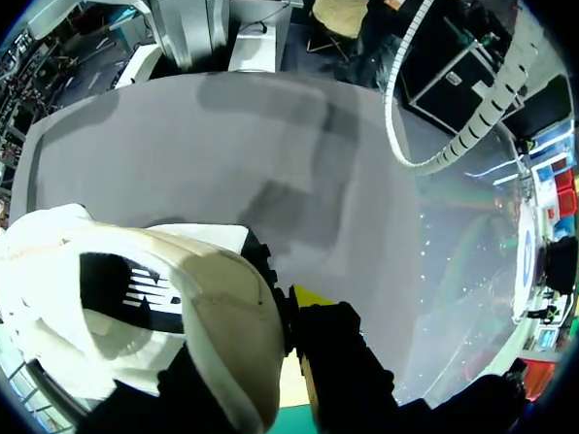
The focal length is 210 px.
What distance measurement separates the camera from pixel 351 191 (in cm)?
47.5

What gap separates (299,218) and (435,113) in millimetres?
1993

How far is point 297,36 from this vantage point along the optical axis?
1.569 meters

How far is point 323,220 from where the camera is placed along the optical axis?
0.451 m

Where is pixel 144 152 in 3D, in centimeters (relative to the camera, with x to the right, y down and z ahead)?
(-35.6, -15.6, 39.6)

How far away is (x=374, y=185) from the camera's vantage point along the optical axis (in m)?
0.490

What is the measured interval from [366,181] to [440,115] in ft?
6.023

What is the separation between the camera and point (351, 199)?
1.546ft

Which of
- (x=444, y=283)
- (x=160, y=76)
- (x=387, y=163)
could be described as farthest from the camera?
(x=444, y=283)

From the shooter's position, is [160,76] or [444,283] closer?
[160,76]

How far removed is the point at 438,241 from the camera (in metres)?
1.303

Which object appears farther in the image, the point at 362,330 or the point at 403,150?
the point at 403,150

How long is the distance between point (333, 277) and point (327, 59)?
203.8cm

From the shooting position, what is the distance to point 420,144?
1.495m

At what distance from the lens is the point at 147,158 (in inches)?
15.60

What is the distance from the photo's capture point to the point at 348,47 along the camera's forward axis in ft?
4.432

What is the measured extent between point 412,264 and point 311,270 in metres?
0.294

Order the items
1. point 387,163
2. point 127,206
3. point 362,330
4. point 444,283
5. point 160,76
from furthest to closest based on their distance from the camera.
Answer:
point 444,283 → point 160,76 → point 387,163 → point 362,330 → point 127,206

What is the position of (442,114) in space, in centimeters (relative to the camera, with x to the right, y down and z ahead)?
(150.2, -98.3, 139.8)

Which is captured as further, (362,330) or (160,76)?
(160,76)

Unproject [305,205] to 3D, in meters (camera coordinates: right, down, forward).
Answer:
(0.035, -0.025, 0.449)

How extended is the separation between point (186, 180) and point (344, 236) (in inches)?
14.83

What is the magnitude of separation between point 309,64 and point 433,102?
1217mm
